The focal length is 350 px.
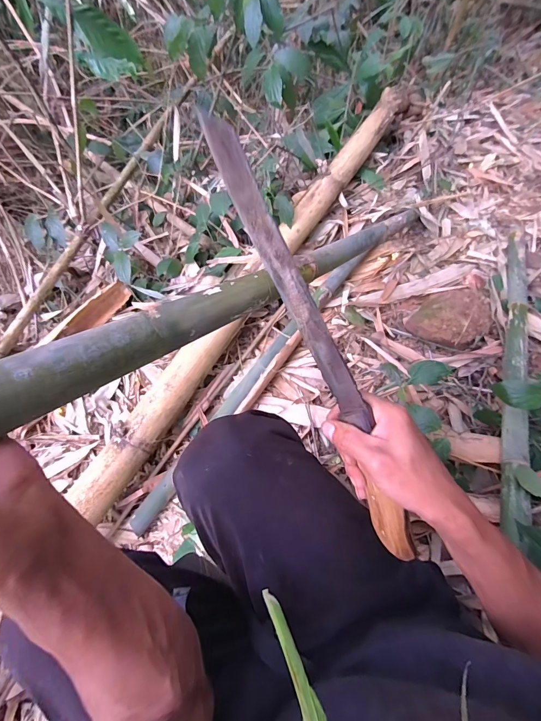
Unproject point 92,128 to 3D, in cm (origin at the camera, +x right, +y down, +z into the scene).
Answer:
(-56.5, -74.0, 110.6)

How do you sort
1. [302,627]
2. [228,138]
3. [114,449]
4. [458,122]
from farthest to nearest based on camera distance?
[458,122] > [114,449] > [302,627] > [228,138]

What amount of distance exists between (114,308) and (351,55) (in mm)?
1100

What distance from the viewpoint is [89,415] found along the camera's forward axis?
89.6cm

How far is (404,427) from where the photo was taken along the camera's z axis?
0.954ft

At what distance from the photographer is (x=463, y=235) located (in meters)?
1.038

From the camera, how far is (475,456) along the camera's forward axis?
620 mm

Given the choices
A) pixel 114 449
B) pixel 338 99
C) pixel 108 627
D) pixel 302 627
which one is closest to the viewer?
pixel 108 627

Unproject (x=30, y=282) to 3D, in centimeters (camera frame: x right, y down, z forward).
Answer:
(-77.9, -25.5, 115.4)

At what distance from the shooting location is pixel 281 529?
35.2 cm

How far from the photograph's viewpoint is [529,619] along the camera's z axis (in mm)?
286

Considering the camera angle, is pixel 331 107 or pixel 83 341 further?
pixel 331 107

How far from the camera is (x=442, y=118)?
138.1 centimetres

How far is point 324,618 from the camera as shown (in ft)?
1.188

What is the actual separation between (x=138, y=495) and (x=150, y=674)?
1.860 ft

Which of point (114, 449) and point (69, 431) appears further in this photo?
point (69, 431)

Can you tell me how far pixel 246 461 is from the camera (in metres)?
0.349

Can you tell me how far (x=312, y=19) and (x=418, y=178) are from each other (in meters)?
0.587

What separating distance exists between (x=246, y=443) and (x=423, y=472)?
0.165 m

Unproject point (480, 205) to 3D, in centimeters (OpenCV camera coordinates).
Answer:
(68.2, -50.3, 110.0)

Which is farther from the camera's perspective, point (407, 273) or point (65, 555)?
point (407, 273)

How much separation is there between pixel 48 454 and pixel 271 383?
58.0cm

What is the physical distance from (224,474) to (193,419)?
1.601 feet
